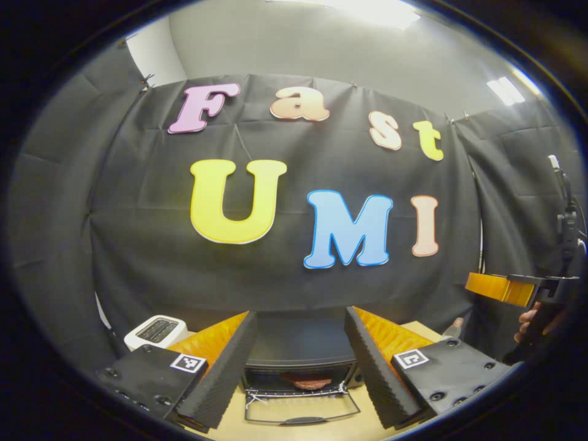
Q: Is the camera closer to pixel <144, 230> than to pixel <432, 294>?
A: yes
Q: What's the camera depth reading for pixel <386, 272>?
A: around 27.9 inches
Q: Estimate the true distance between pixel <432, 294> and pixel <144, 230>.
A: around 51.8 inches
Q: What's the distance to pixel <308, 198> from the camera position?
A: around 27.2 inches
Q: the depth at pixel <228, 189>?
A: around 25.9 inches
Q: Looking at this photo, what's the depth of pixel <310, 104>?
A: around 28.8 inches
